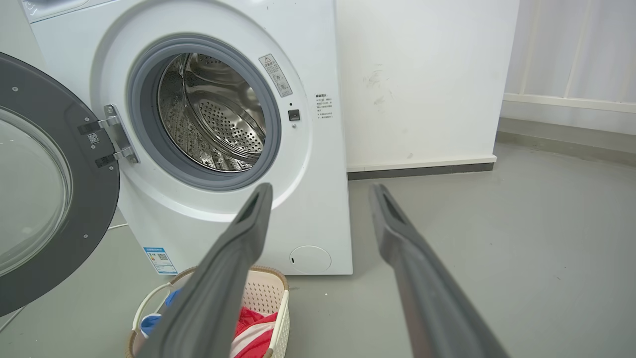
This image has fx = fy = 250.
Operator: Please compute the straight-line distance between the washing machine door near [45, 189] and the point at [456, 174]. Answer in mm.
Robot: Around 1368 mm.
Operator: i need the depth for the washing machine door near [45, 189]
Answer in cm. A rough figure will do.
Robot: Around 44 cm.
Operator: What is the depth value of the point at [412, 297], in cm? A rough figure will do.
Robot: Around 7 cm.
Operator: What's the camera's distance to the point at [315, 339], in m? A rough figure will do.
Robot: Around 0.57 m.
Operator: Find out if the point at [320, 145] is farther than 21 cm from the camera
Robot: Yep.
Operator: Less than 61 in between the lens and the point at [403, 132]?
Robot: Yep.
